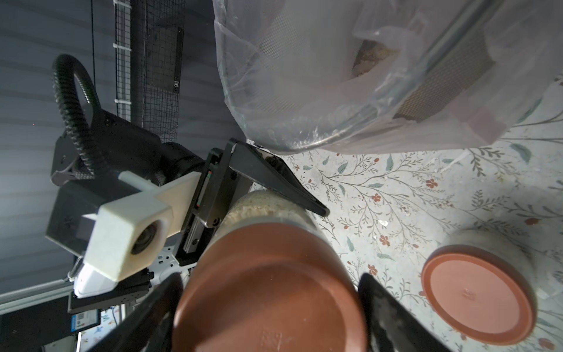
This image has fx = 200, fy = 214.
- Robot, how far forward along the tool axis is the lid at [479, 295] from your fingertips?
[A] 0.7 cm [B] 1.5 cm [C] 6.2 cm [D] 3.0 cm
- C
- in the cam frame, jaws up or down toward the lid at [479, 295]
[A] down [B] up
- A
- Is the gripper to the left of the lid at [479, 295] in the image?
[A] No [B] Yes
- B
